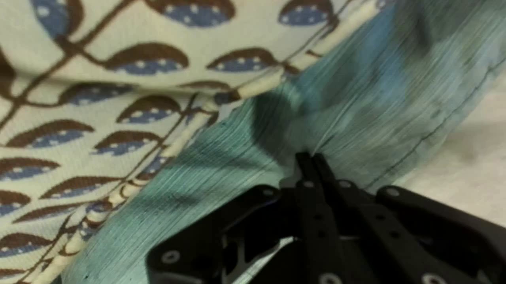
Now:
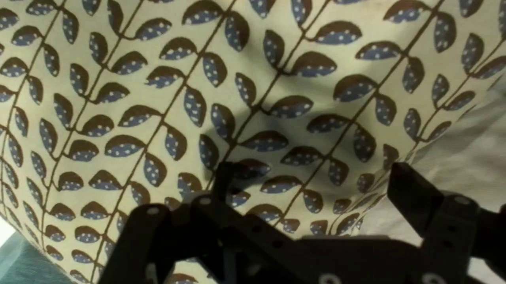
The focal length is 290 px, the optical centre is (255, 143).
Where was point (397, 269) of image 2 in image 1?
on the gripper
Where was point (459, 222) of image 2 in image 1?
on the gripper
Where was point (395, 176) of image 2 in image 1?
on the gripper
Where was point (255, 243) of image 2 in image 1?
on the gripper
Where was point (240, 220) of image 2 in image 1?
on the gripper
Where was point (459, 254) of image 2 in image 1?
on the gripper
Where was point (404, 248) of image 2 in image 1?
on the gripper
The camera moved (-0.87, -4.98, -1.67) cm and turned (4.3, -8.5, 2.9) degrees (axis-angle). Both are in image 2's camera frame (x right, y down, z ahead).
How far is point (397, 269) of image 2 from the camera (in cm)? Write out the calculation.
Match in image 1: it moves with the camera, so can't triangulate
Estimated depth ≈ 8.3 cm
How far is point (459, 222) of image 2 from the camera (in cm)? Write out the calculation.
Match in image 1: it moves with the camera, so can't triangulate
Estimated depth ≈ 9.5 cm
